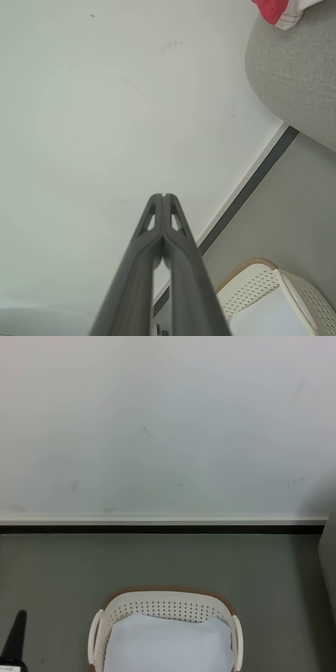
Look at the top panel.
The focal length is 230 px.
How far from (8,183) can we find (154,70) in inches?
19.29

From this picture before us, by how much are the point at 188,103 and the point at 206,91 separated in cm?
5.2

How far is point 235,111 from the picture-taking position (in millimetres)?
603

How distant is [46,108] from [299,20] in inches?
20.21

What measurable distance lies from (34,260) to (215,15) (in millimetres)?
891

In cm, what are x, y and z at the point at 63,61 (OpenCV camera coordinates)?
(-22.5, -22.8, 49.9)

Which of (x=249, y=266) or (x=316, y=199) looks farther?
(x=316, y=199)

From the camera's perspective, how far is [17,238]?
70.0 cm

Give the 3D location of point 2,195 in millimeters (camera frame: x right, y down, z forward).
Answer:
(-468, 78, 624)

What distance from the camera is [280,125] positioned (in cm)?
63.7

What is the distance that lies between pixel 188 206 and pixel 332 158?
406mm

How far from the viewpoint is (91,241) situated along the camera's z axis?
0.747m

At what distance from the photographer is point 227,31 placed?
51.4cm

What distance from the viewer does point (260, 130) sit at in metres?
0.640

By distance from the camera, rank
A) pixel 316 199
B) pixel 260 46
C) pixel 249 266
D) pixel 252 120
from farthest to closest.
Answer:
pixel 252 120, pixel 316 199, pixel 249 266, pixel 260 46

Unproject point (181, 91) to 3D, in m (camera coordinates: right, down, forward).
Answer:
(0.032, -0.182, 0.563)

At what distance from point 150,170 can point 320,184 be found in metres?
0.434

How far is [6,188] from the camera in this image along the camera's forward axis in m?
0.615

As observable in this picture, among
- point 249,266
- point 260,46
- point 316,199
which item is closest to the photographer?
point 260,46

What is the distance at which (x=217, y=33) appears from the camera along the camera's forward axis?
0.513 meters

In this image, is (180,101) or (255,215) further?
(255,215)

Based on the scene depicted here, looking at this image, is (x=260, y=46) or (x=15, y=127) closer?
(x=260, y=46)

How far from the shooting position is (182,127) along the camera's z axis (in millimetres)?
604
